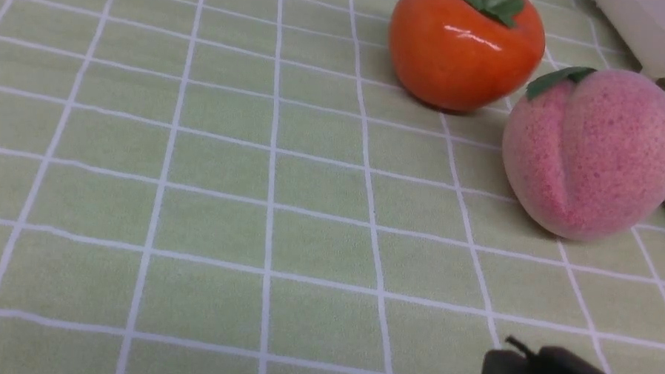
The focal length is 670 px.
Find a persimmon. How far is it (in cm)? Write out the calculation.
Position in the image: (466, 38)
Edges: (390, 22), (539, 64)
Size in the image = √((539 − 390)² + (64 − 22)²) = 155 px
Real size ≈ 8.2 cm
Depth = focal length × real size ÷ size in the image = 670 × 8.2 ÷ 155 = 35.4 cm
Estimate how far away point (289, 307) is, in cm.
25.4
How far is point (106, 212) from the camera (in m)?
0.266
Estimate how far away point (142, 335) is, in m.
0.231
